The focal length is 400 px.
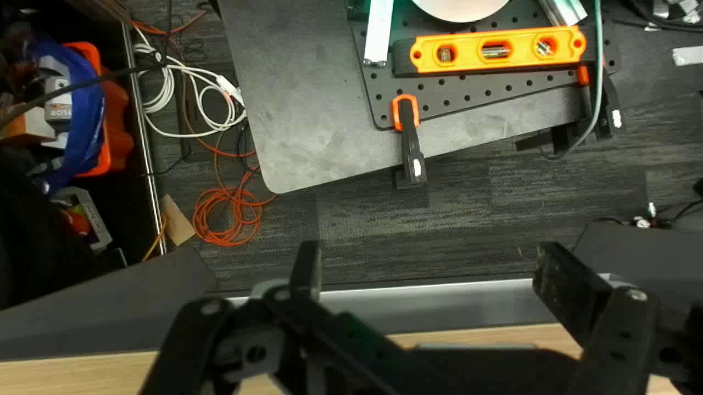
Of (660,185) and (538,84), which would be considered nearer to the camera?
(538,84)

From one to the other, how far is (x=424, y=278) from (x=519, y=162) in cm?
58.5

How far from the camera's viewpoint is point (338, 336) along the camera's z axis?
0.090 meters

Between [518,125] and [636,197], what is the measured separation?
4.616ft

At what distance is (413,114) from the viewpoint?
47.4 centimetres

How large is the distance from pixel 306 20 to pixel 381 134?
0.548 feet

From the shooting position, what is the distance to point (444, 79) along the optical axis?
0.484 metres

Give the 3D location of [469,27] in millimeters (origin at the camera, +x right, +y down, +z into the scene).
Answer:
(138, -205, 480)

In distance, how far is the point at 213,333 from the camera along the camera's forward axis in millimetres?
97

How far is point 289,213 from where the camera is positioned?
1539 millimetres

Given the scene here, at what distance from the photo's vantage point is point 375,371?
80 mm

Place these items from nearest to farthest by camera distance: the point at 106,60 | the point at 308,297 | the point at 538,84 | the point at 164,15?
the point at 308,297 → the point at 538,84 → the point at 106,60 → the point at 164,15

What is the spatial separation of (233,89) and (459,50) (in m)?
1.191

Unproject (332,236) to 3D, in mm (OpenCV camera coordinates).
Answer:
(-79, 140, 1546)

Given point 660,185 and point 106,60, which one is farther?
point 660,185

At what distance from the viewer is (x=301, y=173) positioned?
49.8 cm

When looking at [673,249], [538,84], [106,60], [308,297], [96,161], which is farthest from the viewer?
[106,60]

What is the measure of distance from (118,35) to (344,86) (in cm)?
129.2

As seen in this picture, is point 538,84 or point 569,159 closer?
point 538,84

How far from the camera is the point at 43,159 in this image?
1172mm

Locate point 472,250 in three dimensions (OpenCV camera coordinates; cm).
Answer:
(46.2, 19.9, 156.4)

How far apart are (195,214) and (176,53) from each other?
1.994 ft

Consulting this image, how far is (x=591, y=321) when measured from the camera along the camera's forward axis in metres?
0.125
